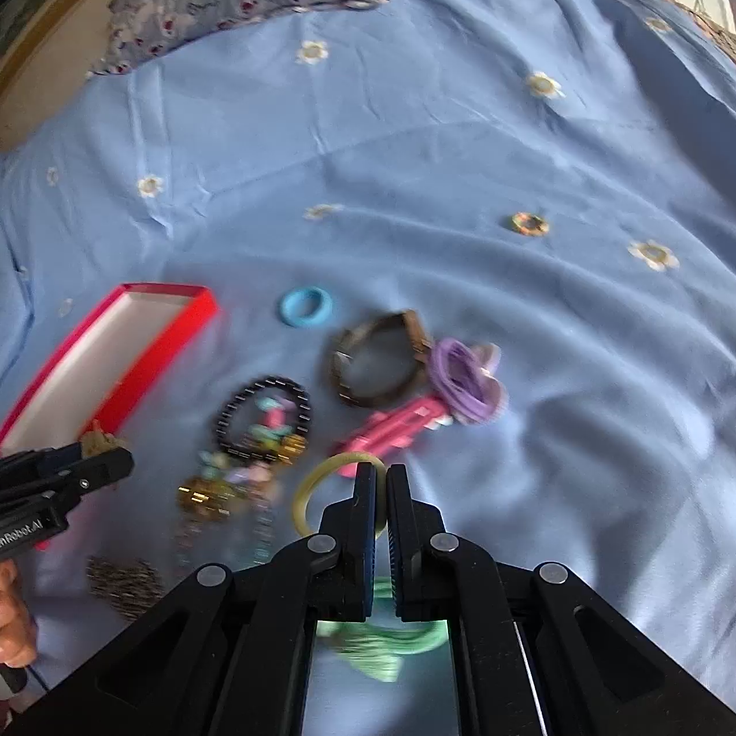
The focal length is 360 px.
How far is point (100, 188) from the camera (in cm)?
42.2
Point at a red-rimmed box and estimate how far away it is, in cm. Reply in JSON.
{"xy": [132, 335], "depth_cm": 32.8}
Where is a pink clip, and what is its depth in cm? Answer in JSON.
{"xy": [386, 432], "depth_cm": 16.1}
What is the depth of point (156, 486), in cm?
18.6
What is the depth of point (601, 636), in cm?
4.6
